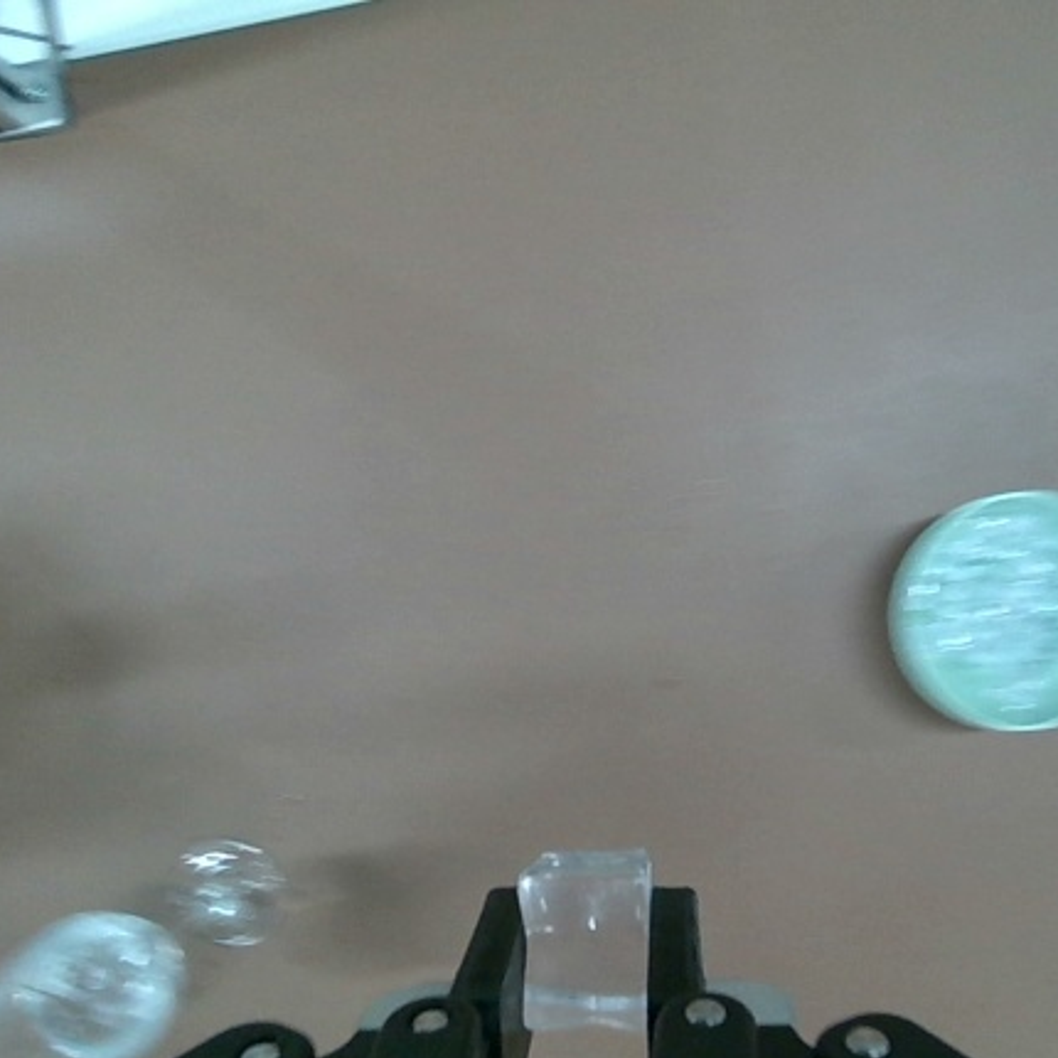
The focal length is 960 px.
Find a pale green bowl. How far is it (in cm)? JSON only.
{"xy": [1022, 604], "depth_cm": 55.3}
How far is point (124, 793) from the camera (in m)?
0.625
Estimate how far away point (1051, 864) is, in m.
0.588
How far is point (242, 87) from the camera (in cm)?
59.1
